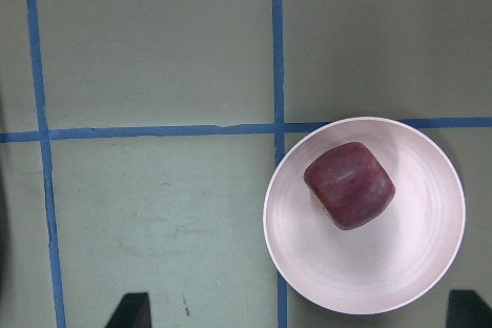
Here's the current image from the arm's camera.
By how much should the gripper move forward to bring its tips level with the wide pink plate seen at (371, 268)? 333 mm
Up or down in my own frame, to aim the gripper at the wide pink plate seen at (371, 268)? down
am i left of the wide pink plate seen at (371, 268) yes
